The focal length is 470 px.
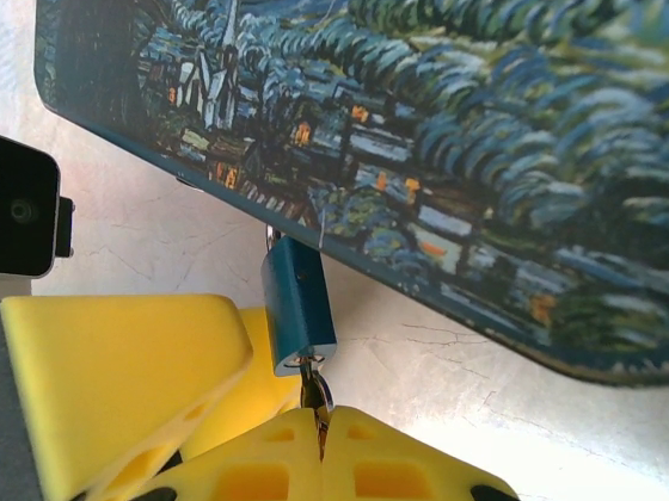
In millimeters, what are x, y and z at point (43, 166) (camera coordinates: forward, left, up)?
(150, 96, 28)

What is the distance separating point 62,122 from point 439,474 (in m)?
0.352

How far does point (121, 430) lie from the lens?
0.231 feet

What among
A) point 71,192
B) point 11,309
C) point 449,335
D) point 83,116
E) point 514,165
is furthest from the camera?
point 71,192

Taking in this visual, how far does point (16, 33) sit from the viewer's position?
14.97 inches

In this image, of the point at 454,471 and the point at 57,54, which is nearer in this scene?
the point at 454,471

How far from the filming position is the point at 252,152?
0.073 metres

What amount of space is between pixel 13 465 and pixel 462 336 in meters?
0.107

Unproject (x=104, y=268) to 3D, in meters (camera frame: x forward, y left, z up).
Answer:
(0.291, 0.146, -0.012)

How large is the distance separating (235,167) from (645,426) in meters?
0.104

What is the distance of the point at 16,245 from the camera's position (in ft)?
0.458

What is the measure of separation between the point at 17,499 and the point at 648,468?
12.4cm

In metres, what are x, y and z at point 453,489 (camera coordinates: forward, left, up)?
(0.062, -0.016, -0.032)

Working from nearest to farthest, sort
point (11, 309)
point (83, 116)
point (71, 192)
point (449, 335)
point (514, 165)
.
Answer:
point (514, 165), point (11, 309), point (83, 116), point (449, 335), point (71, 192)

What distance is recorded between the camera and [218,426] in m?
0.124

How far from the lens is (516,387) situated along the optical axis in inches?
4.87

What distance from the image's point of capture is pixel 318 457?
0.070 meters

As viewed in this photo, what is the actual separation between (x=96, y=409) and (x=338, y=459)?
38 millimetres

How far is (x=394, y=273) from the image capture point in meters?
0.057

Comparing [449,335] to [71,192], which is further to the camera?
[71,192]

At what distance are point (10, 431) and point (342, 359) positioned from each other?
0.108 meters

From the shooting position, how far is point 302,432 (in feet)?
0.258

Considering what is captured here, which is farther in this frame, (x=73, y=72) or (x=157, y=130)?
(x=73, y=72)
